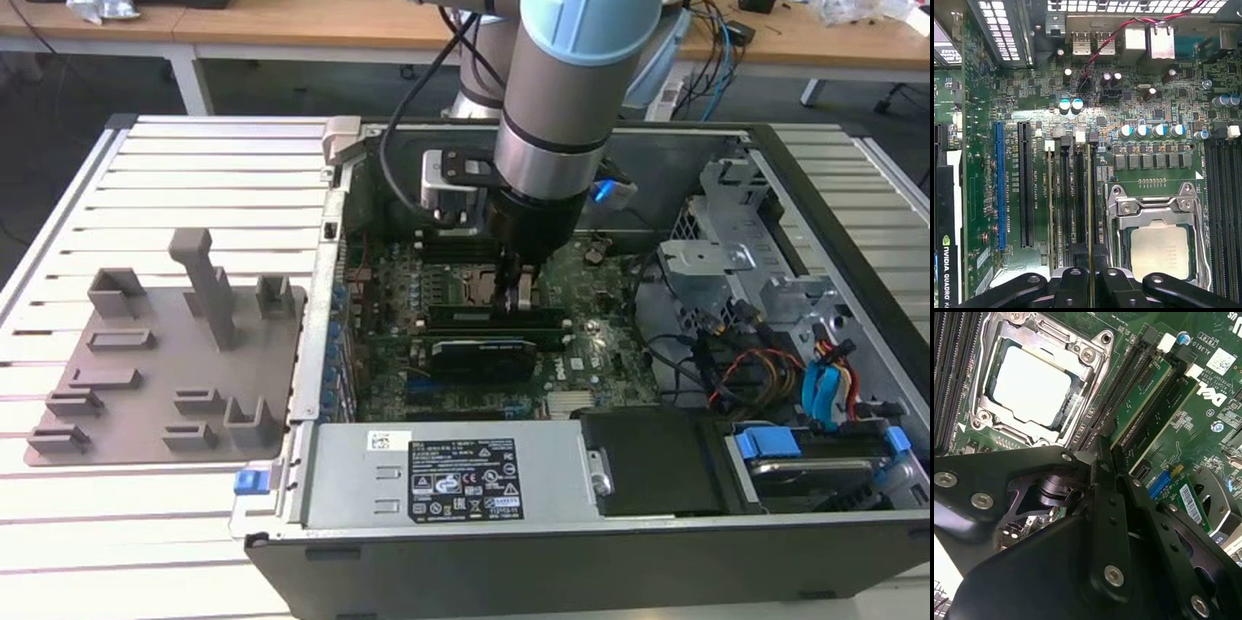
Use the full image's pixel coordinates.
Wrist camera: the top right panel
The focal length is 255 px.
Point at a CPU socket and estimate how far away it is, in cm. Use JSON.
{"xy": [1156, 251], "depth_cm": 18.5}
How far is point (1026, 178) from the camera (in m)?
0.19
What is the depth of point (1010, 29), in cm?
14.1
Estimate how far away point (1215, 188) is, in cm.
19.5
